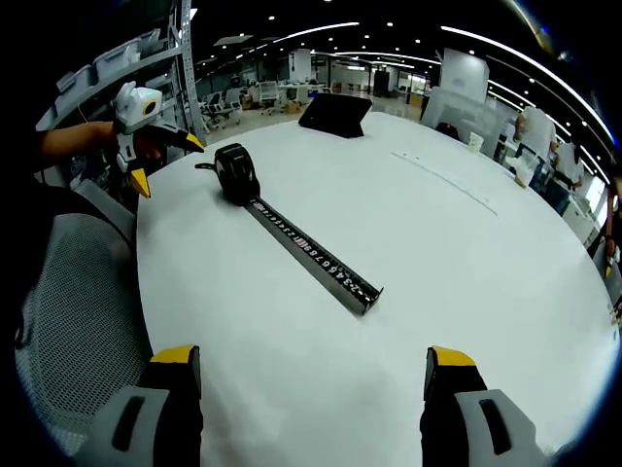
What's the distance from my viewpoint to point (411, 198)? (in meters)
It's 0.297 meters away.

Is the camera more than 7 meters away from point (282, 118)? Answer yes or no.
no

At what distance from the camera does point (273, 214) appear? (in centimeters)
The depth is 26.4 centimeters.

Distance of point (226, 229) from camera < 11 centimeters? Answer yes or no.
no

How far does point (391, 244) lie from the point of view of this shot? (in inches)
It's roughly 9.2 inches from the lens.

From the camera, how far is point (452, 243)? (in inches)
About 9.3 inches.

